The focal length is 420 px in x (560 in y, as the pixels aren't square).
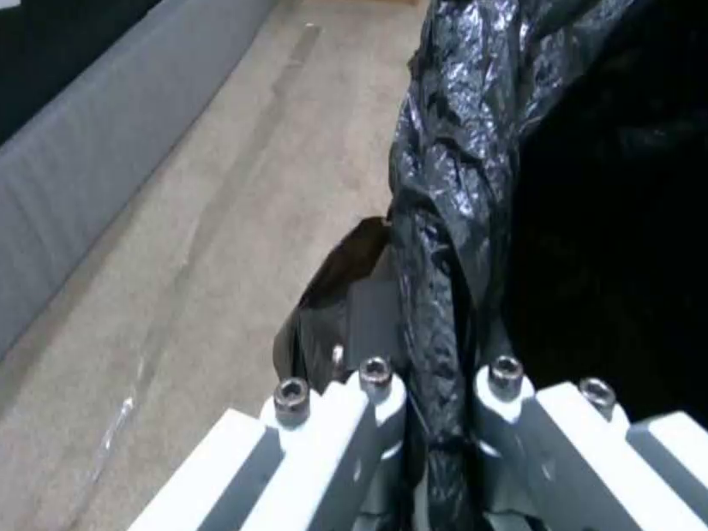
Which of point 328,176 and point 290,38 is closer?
point 328,176

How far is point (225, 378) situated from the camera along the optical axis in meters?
0.571

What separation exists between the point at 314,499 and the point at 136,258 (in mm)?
724

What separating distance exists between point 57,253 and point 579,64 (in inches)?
27.76

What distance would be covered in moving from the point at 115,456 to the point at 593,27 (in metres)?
0.571

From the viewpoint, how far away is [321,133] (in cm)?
92.8

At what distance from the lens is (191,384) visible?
1.855 ft

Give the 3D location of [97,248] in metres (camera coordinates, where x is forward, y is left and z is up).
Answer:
(0.705, 0.422, 0.021)

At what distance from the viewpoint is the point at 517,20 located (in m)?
0.124

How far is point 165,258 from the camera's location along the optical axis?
702mm

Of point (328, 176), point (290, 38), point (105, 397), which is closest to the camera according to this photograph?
point (105, 397)

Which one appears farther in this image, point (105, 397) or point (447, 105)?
point (105, 397)

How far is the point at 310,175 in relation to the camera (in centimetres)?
84.1

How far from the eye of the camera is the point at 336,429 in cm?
8.1

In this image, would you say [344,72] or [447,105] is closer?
[447,105]

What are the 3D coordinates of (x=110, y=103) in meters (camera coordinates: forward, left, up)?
(0.699, 0.397, 0.199)

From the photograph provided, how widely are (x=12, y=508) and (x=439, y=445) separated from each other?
570mm

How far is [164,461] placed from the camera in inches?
19.90

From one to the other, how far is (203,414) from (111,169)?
0.377 meters

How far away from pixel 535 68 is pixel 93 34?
0.758m

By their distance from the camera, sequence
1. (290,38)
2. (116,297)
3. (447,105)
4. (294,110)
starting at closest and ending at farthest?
1. (447,105)
2. (116,297)
3. (294,110)
4. (290,38)

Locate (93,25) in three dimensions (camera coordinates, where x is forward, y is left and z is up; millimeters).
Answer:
(676, 411, 285)

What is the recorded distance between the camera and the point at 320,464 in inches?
2.92
